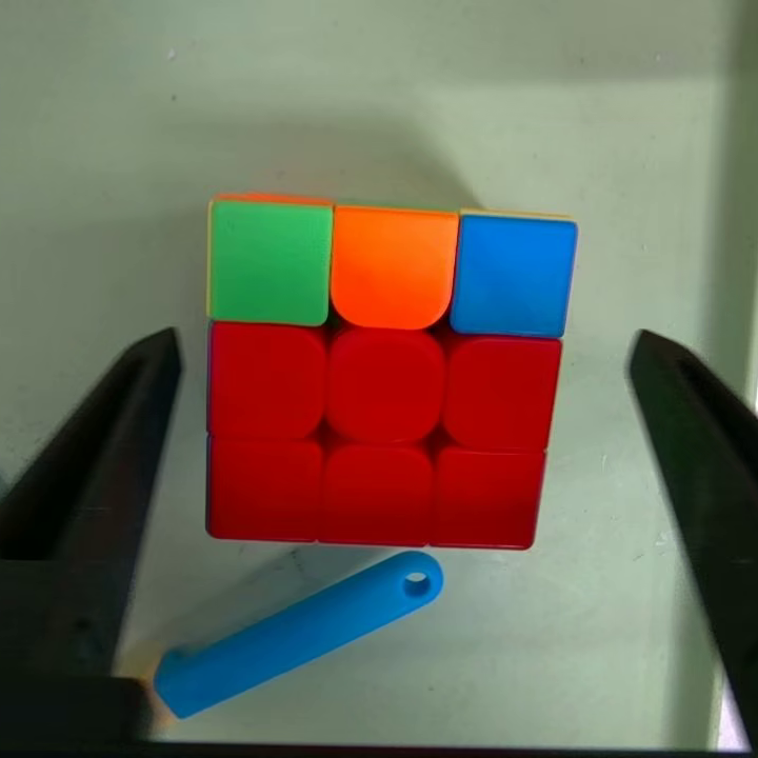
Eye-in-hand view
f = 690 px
[INFO] grip width for the multicoloured puzzle cube: 5.3 centimetres
